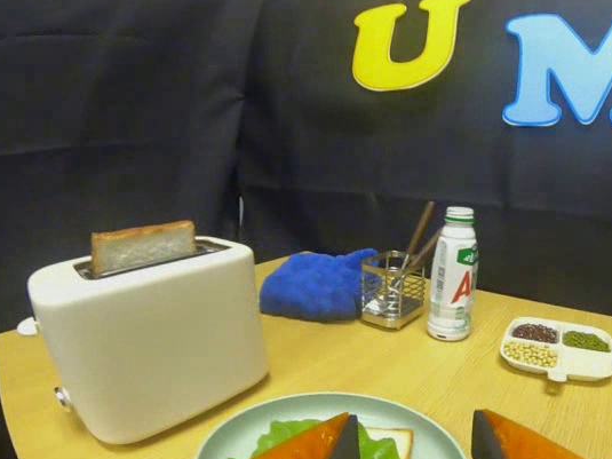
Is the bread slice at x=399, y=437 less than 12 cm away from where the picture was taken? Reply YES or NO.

NO

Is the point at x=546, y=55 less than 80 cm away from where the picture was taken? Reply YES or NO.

YES

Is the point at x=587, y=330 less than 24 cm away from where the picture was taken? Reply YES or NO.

NO

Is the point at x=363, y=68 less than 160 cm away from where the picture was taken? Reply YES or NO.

YES

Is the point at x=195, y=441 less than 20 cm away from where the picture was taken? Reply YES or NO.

NO

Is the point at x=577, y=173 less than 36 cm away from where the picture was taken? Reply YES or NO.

NO

